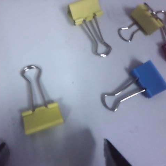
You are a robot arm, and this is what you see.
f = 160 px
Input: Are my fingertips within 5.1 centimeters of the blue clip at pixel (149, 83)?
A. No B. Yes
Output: A. No
